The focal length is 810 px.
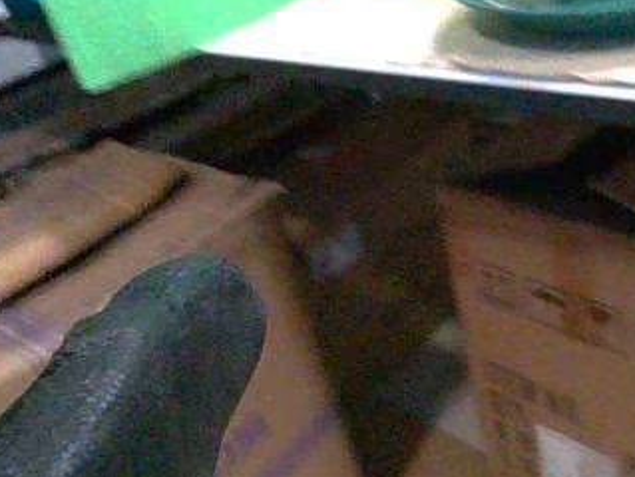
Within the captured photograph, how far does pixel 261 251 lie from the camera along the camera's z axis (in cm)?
72.5

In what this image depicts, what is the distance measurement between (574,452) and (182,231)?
1.379ft

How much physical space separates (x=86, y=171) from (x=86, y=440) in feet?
2.70

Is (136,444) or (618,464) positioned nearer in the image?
(136,444)

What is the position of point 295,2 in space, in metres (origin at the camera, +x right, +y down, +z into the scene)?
(-0.017, -0.189, 0.654)

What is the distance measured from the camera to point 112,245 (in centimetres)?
75.2

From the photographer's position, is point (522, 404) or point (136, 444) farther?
point (522, 404)

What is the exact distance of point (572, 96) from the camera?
0.39 meters

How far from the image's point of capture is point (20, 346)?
0.64 metres

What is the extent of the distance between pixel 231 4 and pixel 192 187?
0.21 meters

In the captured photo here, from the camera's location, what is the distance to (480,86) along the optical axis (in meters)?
0.43

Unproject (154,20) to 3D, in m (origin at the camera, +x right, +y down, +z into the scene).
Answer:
(-0.115, -0.156, 0.600)

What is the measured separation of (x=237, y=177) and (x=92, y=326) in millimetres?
691

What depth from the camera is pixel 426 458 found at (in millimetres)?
994

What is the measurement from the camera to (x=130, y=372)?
72mm

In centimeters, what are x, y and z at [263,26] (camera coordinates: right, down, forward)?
(-4.0, -16.1, 62.5)

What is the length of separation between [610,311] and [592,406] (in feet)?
0.40

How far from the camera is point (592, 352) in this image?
2.137 ft

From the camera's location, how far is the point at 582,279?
0.62 metres
